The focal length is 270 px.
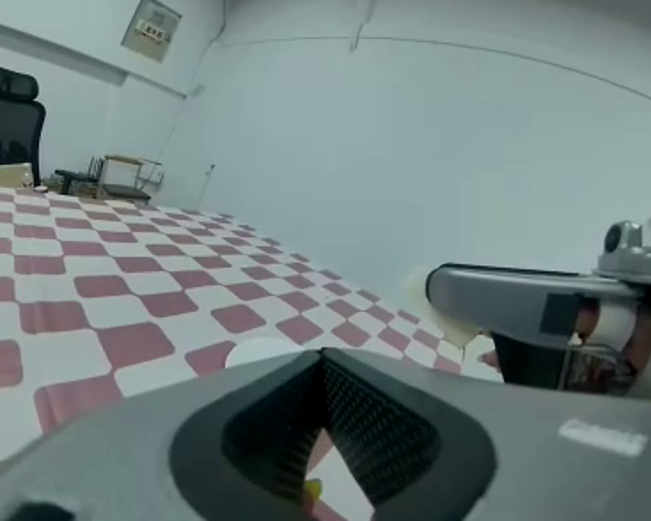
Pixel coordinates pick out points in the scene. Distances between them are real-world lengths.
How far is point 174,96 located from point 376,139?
7.310ft

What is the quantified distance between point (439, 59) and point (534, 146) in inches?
30.38

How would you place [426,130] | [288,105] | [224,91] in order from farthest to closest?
[224,91]
[288,105]
[426,130]

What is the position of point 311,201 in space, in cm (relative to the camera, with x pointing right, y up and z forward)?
(-9.3, 39.5, 174.7)

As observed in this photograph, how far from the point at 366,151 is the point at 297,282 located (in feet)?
3.86

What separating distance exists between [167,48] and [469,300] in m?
3.11

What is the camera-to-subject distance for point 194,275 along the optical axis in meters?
0.51

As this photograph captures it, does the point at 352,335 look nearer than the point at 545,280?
No

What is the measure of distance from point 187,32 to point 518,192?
3146mm

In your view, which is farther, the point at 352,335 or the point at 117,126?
the point at 117,126

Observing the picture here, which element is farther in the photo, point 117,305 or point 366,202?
point 366,202

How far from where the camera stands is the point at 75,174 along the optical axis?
3.562 ft

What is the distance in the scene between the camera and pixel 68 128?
158.2 centimetres

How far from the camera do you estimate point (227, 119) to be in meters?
2.08

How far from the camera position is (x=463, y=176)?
4.321ft

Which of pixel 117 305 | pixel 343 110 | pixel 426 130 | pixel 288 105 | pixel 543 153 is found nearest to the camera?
pixel 117 305

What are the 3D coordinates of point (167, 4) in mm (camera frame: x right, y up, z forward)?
(-1483, 2365, 1593)

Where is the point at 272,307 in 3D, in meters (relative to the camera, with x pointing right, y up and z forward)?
(-0.103, -0.093, 0.518)

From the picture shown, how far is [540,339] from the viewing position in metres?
0.11

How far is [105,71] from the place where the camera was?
1584 mm

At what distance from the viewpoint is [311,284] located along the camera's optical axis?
0.71m

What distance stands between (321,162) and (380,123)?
17.93 inches

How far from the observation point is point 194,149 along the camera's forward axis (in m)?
2.28
